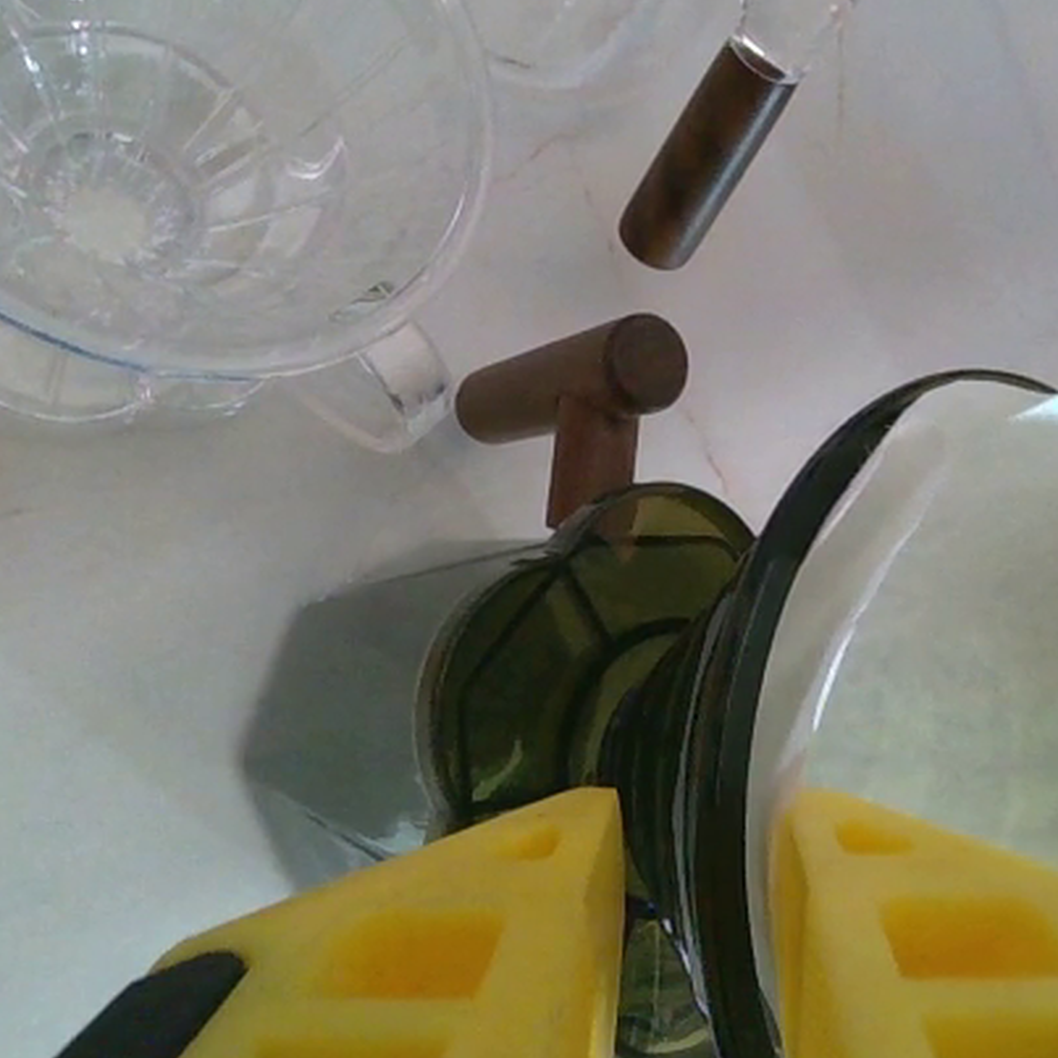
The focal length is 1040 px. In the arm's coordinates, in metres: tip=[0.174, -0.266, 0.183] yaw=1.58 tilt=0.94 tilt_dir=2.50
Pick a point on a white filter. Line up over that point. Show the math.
White filter: at (1022, 615)
Going straight down, the gripper lands at: (698, 839)
Error right in the image: about 0.050 m
Error up in the image: about 0.023 m
Image right, in the arm's axes = (cos(yaw), sin(yaw)) = (cos(1.58), sin(1.58)) = (-0.009, 1.000)
Image up, in the arm's axes = (-sin(yaw), cos(yaw)) = (-1.000, -0.009)
Move = error right * image right + error up * image up = 0.050 * (-0.009, 1.000) + 0.023 * (-1.000, -0.009) = (-0.023, 0.050) m
Target = tip + move = (0.174, -0.266) + (-0.023, 0.050) = (0.151, -0.216) m
Length of the move = sqrt((-0.023)^2 + 0.050^2) = 0.055 m
Lined up before the move (within 0.02 m)? 0.055 >= 0.02, so no
